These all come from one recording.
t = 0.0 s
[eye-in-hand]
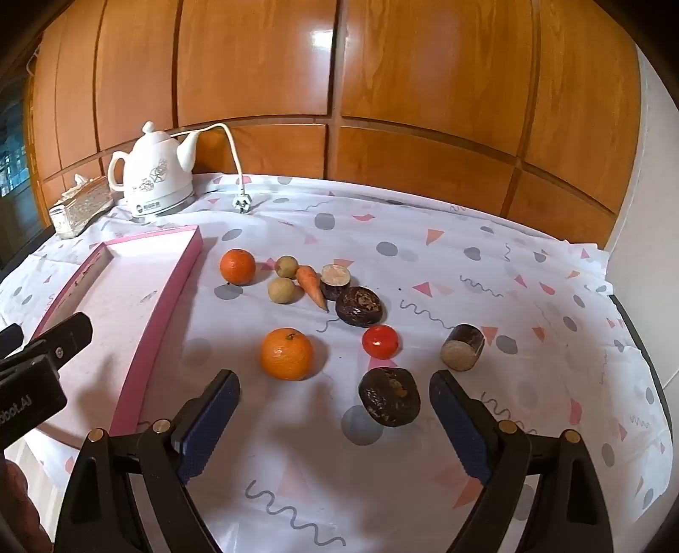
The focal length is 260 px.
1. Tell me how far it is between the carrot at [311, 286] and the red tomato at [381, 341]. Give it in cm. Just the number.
9.4
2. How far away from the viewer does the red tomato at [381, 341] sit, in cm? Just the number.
20.6
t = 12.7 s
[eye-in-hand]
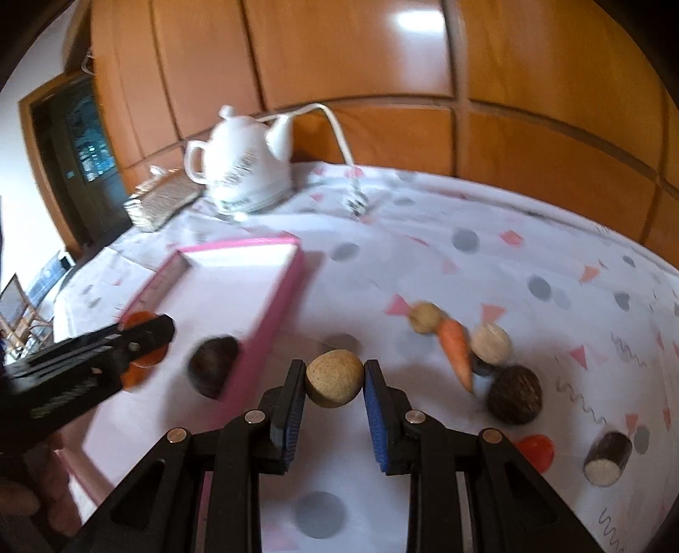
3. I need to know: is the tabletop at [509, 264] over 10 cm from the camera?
Yes
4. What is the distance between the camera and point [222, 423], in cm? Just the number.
13.2
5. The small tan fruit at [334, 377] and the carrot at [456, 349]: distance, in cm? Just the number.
10.7
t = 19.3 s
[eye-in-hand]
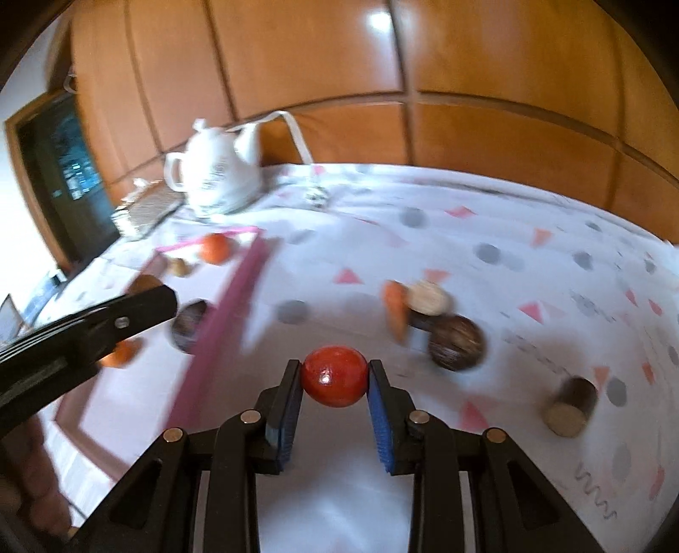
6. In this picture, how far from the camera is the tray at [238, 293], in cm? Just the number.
23.6
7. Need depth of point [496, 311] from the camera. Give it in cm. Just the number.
19.4
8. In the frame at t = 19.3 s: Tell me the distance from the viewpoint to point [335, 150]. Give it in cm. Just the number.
43.5
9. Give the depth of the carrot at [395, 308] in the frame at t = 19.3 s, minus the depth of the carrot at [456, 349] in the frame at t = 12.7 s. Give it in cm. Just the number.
3.1
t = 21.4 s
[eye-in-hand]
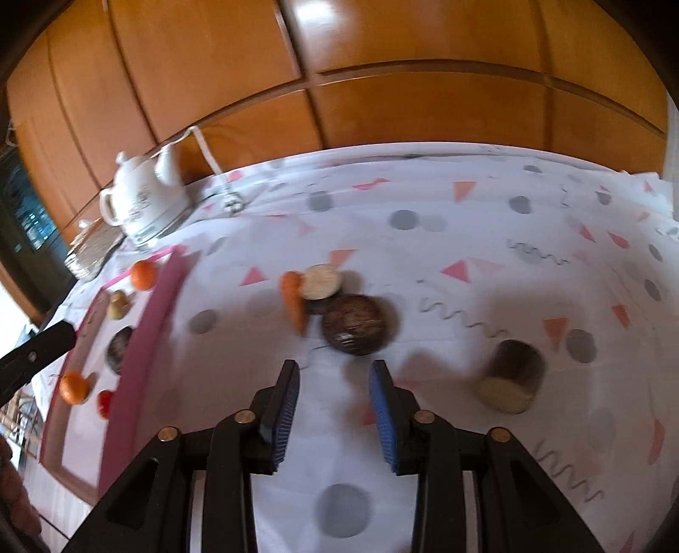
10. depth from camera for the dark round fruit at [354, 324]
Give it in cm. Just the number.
15.7
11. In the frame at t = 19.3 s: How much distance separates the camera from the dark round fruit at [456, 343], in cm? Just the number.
15.9
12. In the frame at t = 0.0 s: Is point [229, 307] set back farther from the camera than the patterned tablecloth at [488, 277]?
No
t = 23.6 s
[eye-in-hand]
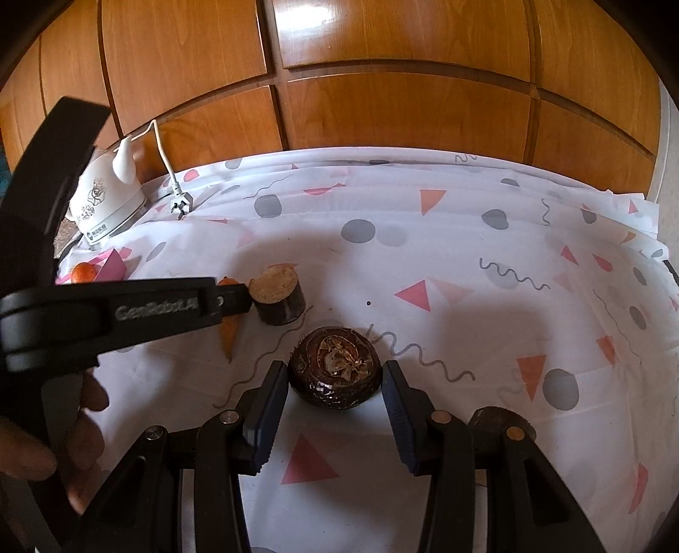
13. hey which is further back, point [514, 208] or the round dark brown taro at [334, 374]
point [514, 208]
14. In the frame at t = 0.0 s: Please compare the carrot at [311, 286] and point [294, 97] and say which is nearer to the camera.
carrot at [311, 286]
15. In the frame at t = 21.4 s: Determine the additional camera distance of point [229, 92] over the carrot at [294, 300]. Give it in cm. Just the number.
13.3
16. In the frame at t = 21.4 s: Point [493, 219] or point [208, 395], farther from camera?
point [493, 219]
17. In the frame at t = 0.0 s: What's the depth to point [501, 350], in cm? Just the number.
22.7
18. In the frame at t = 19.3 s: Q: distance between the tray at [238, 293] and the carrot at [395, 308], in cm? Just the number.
14.4
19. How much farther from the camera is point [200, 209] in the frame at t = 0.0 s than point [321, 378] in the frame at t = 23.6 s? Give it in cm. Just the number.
30.7
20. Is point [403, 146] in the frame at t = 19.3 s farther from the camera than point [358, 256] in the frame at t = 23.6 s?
Yes
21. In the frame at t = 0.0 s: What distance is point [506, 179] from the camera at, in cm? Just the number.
40.5
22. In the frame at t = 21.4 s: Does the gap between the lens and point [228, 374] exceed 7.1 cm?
Yes
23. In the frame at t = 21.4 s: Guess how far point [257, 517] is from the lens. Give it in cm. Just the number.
10.1
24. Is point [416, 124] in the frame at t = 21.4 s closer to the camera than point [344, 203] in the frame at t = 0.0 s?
Yes
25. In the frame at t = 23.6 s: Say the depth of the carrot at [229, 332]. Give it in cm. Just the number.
15.4
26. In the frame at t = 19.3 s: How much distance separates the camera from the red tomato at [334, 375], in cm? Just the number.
10.4
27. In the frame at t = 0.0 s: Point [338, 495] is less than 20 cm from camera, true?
Yes
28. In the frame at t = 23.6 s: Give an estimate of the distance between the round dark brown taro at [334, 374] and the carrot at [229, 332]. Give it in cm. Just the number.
8.0
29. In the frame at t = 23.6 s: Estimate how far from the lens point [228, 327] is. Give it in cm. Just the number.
15.5
